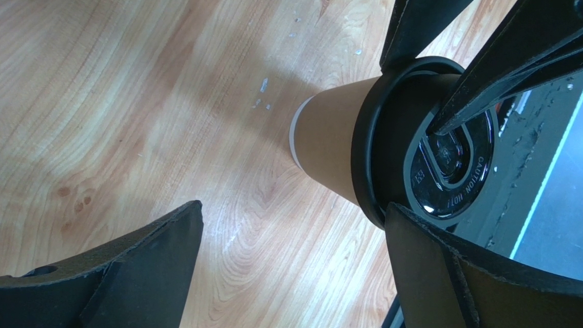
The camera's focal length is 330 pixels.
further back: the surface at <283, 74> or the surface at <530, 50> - The surface at <283, 74>.
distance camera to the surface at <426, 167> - 0.143 m.
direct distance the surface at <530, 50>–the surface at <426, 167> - 0.062 m.
